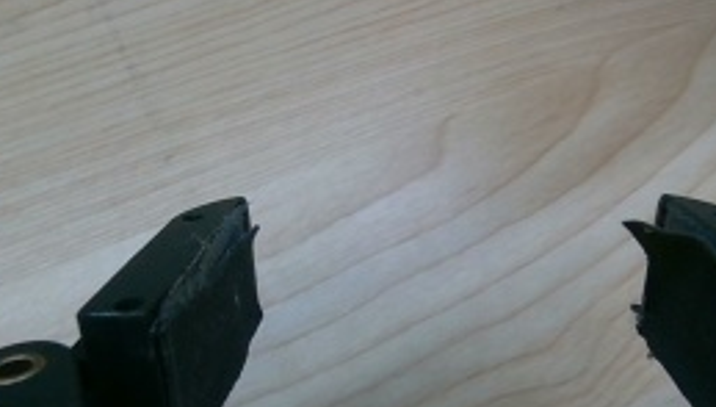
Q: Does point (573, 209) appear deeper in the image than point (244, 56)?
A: no
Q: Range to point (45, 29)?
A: About 18.1 centimetres from the camera.
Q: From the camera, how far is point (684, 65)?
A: Approximately 17.6 centimetres.
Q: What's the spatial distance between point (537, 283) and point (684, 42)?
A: approx 9.9 centimetres
